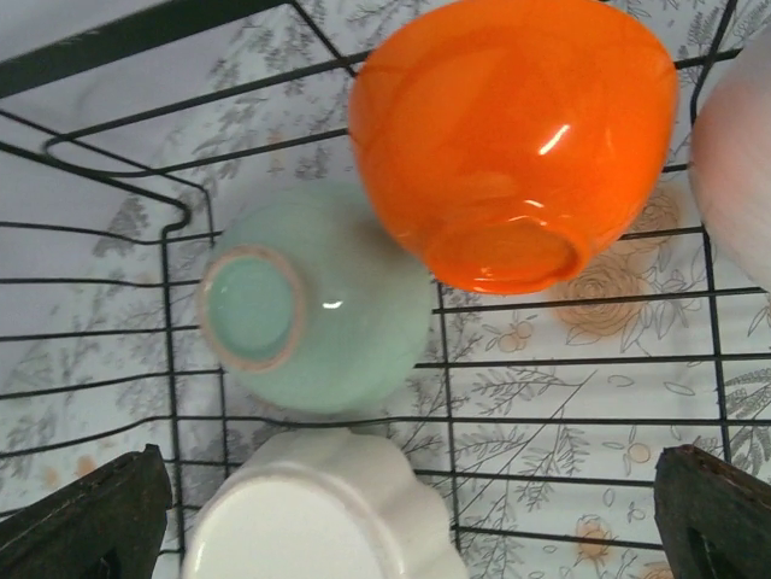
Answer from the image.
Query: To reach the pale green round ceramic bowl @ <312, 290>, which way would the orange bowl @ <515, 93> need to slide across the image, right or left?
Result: Left
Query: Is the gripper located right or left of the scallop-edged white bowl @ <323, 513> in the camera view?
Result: Right
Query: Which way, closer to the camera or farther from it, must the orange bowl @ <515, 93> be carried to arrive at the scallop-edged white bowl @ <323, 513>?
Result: Farther
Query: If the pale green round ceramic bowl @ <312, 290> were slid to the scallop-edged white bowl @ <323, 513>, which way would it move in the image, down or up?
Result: Down
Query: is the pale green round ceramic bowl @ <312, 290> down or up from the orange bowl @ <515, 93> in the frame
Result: Down
